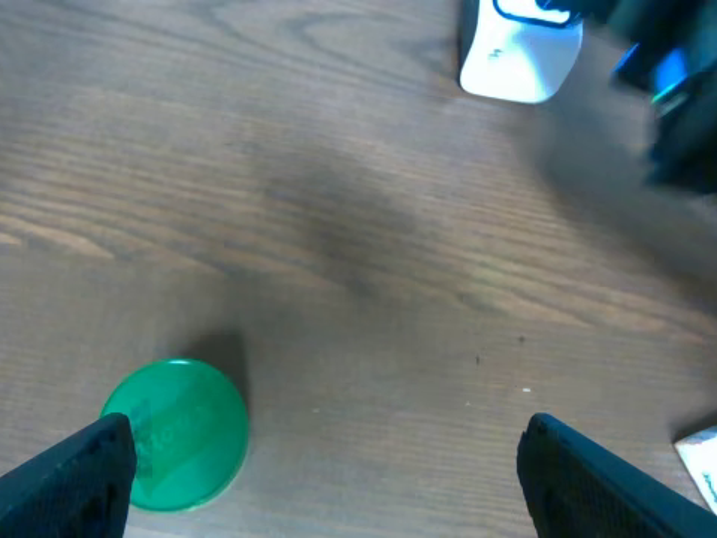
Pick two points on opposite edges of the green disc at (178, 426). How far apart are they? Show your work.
Actual span ≈ 6.2 cm
Opposite edges: (157, 362), (204, 501)
Apparent span = √((204 - 157)² + (501 - 362)²) = 147 px
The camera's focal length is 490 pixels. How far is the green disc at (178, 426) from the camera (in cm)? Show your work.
Distance from the camera = focal length × actual span / apparent span = 490 × 6.2 / 147 = 20.7 cm
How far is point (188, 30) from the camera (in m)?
0.415
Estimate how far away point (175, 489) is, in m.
0.198
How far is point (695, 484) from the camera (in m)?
0.317
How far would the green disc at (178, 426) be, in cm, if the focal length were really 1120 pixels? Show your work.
Distance from the camera = focal length × actual span / apparent span = 1120 × 6.2 / 147 = 47.2 cm
